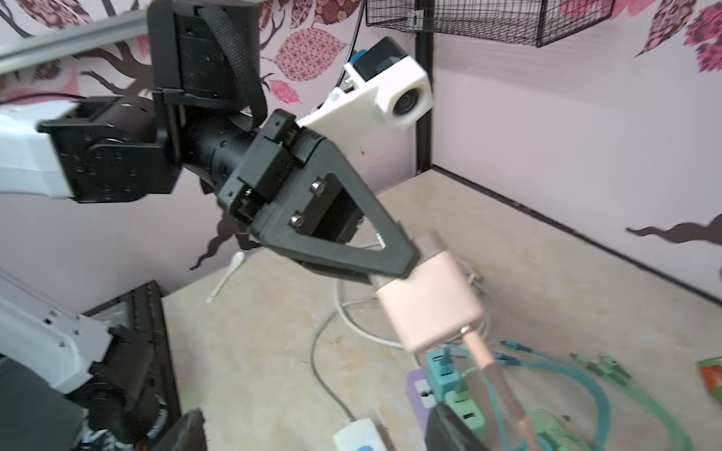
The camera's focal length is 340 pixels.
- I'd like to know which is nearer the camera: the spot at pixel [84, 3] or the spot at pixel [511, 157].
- the spot at pixel [84, 3]
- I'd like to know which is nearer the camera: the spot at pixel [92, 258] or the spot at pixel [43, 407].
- the spot at pixel [43, 407]
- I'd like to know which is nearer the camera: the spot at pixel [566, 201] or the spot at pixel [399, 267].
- the spot at pixel [399, 267]
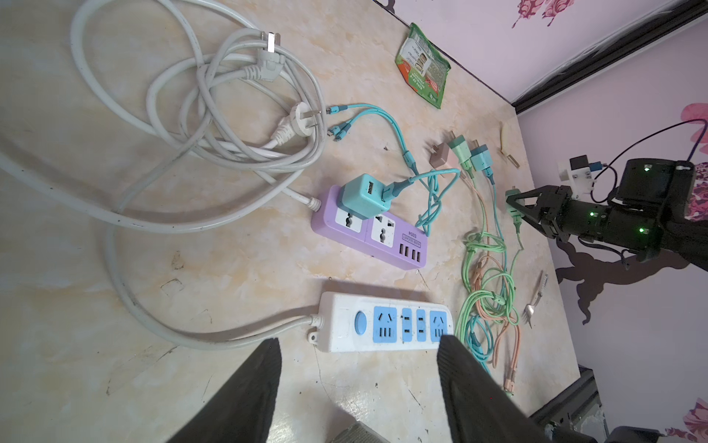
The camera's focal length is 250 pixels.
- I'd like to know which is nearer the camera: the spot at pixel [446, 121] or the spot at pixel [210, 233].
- the spot at pixel [210, 233]
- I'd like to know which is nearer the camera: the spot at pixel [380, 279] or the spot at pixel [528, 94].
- the spot at pixel [380, 279]
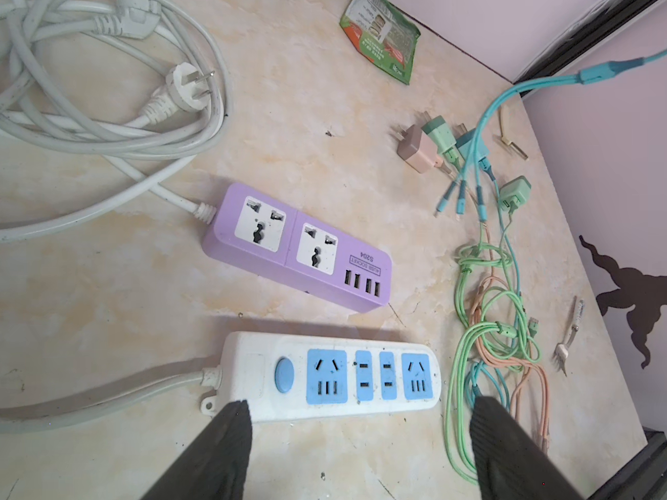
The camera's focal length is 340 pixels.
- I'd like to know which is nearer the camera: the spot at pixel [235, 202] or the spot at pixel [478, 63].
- the spot at pixel [235, 202]
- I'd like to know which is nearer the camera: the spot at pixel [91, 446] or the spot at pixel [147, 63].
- the spot at pixel [91, 446]
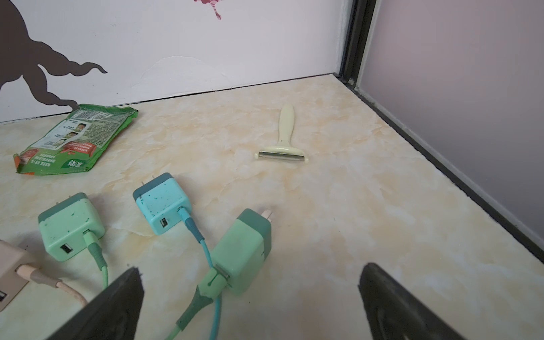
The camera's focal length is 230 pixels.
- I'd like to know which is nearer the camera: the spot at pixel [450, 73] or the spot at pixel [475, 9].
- the spot at pixel [475, 9]
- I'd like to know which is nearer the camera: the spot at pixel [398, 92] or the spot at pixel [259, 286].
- the spot at pixel [259, 286]
